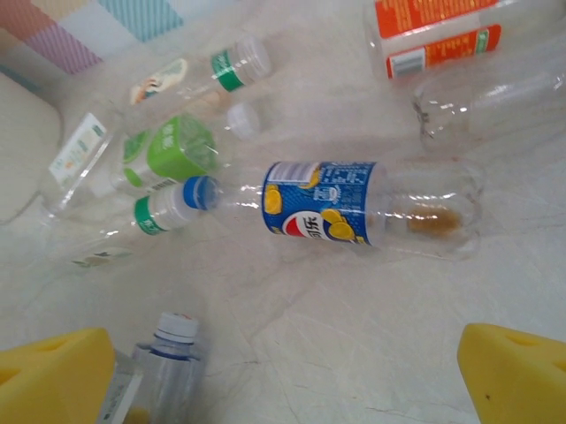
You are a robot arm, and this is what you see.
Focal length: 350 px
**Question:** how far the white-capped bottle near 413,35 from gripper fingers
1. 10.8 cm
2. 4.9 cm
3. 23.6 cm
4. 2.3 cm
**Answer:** 3. 23.6 cm

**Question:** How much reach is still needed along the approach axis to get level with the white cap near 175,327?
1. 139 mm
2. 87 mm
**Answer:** 1. 139 mm

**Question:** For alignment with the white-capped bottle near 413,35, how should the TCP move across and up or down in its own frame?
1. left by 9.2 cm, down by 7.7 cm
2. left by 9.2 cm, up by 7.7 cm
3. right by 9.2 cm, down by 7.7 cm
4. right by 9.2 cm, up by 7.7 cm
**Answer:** 4. right by 9.2 cm, up by 7.7 cm

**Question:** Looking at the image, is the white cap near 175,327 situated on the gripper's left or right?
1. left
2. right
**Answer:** 1. left

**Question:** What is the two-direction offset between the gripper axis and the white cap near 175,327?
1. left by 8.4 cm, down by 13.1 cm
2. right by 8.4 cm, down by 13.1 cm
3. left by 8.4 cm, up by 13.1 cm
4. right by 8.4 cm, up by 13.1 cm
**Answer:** 1. left by 8.4 cm, down by 13.1 cm

